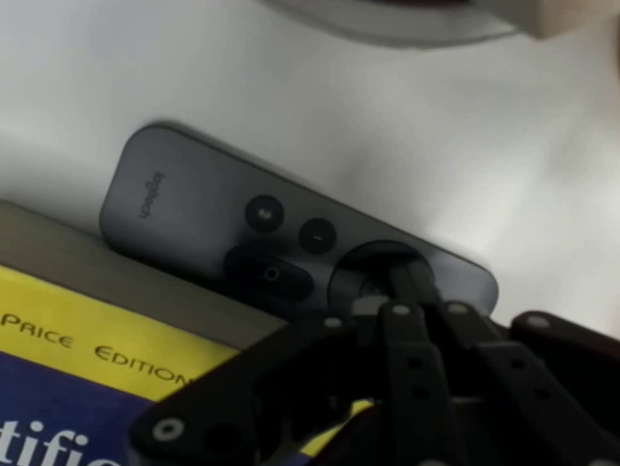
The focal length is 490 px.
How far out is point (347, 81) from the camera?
0.529 ft

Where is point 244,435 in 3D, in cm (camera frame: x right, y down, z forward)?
(-1.2, 3.6, 8.7)

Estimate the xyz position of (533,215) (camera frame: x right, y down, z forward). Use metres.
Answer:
(0.081, -0.006, 0.178)

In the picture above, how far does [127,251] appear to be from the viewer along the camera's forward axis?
0.17m

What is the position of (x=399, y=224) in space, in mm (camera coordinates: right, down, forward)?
(32, -3, 175)

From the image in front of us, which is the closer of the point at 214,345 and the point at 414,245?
the point at 214,345

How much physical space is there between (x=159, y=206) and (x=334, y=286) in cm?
6.6

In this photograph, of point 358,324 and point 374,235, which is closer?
point 358,324

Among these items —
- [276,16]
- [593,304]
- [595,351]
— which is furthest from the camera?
[593,304]

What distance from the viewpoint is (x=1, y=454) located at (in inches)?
5.50

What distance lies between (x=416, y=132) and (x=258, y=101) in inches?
2.16

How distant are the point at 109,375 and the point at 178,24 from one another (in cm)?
10.8

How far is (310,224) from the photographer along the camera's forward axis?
16.7 centimetres

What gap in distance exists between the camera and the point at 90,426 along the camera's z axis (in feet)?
0.46

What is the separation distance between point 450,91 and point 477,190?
1.41 inches

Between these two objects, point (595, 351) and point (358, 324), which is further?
point (358, 324)

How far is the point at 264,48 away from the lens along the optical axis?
0.516 ft

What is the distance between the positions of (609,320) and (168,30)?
7.60 inches

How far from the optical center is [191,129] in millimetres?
162

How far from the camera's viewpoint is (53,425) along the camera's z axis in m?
0.14

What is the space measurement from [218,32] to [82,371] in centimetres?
10.9

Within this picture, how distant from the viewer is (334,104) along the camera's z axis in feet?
0.54

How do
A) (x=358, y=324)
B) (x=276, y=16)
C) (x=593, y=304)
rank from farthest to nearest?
(x=593, y=304)
(x=276, y=16)
(x=358, y=324)
